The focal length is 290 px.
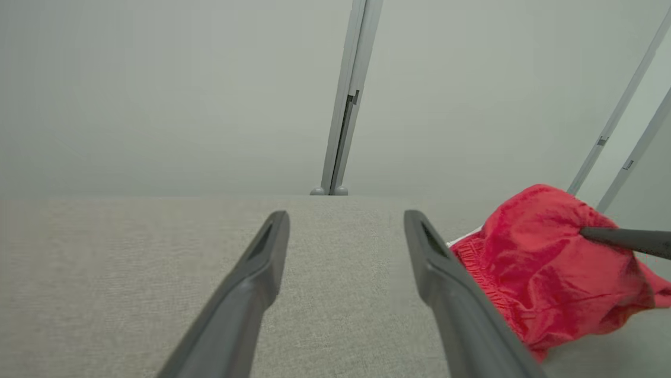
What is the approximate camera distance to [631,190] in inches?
35.71

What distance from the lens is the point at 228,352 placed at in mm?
61

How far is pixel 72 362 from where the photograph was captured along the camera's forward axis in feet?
0.614

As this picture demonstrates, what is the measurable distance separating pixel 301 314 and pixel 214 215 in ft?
0.607

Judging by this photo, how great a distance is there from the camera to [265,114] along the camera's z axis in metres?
0.660

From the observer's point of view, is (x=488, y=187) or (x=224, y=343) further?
(x=488, y=187)

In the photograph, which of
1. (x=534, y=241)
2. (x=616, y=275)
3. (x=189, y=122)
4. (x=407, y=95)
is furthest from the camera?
(x=407, y=95)

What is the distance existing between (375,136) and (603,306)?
0.618 meters

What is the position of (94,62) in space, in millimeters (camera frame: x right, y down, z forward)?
(-428, -226, 525)

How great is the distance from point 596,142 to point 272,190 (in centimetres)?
120.0

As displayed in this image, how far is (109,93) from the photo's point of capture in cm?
55.3

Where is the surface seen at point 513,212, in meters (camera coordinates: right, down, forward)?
(0.200, 0.026, 0.311)

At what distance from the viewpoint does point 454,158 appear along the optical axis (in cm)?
88.8

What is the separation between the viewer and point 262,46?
597mm

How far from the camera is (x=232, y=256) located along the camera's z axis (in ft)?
0.990

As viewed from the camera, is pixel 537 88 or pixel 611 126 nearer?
pixel 537 88

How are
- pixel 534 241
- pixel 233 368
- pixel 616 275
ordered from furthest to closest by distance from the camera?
1. pixel 534 241
2. pixel 616 275
3. pixel 233 368

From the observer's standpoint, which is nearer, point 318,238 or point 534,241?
point 534,241

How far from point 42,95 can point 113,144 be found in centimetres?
13.1

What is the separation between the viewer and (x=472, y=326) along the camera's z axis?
0.061 m

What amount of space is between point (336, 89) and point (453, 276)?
0.662 m

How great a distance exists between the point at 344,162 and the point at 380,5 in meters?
0.373

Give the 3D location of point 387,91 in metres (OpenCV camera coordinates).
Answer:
(0.130, -0.246, 0.728)
